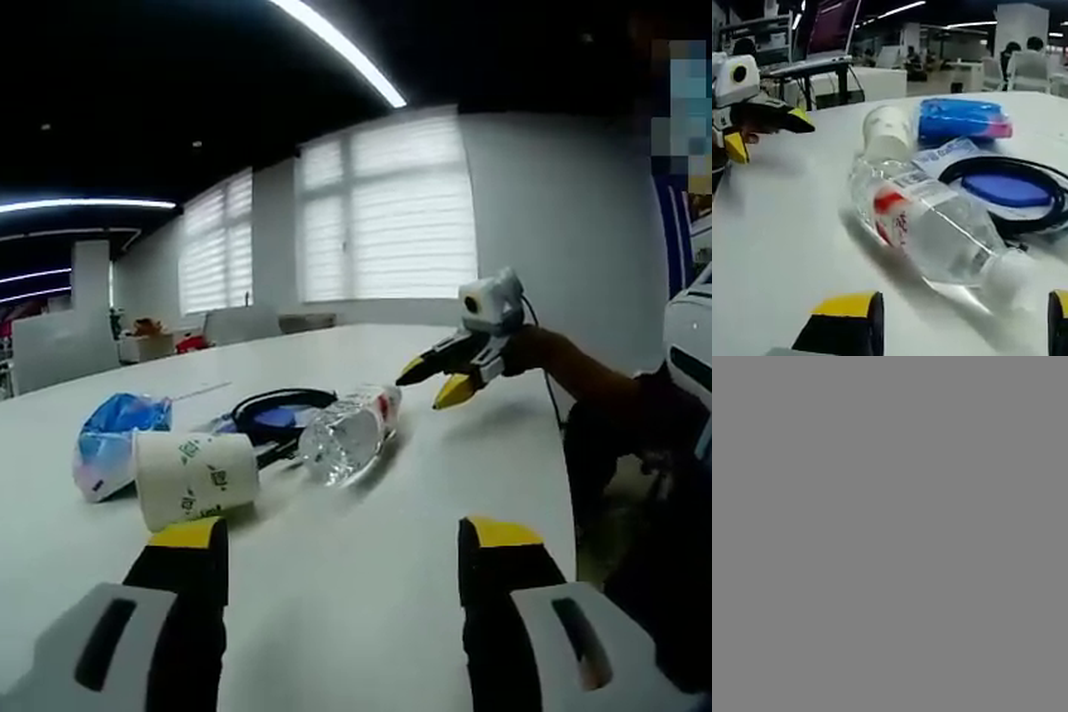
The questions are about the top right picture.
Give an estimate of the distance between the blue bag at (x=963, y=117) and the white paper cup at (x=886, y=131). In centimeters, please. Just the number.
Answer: 11.9
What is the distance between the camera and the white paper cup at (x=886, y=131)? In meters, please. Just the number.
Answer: 0.306
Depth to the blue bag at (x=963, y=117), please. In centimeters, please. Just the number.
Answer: 35.4
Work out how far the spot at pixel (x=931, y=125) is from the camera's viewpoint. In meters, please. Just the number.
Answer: 0.357
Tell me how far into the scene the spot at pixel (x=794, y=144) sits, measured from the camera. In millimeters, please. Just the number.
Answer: 471
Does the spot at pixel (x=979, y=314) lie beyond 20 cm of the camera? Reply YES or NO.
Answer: NO
